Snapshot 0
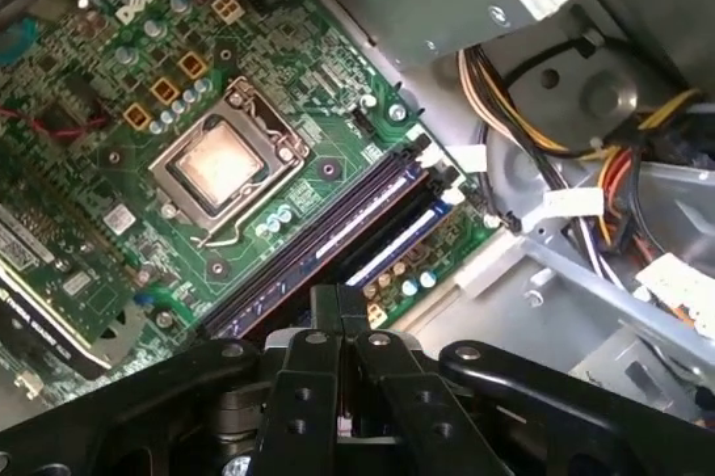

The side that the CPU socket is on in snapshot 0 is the left.
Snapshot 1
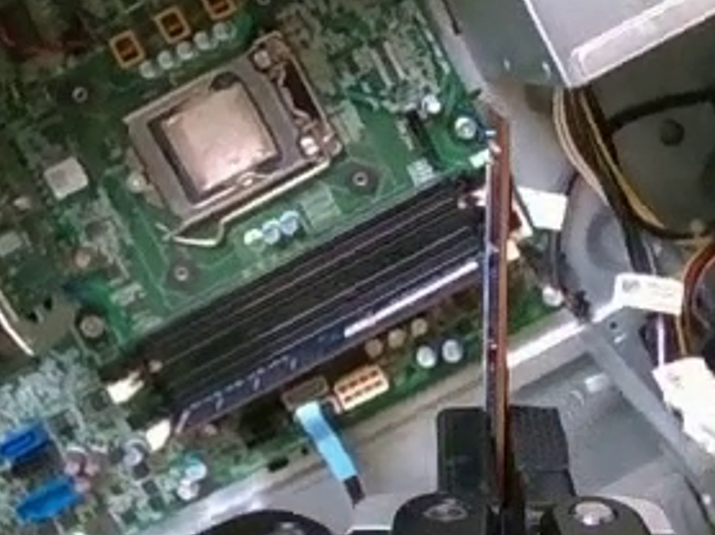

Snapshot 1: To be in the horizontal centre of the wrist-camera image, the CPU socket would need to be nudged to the right.
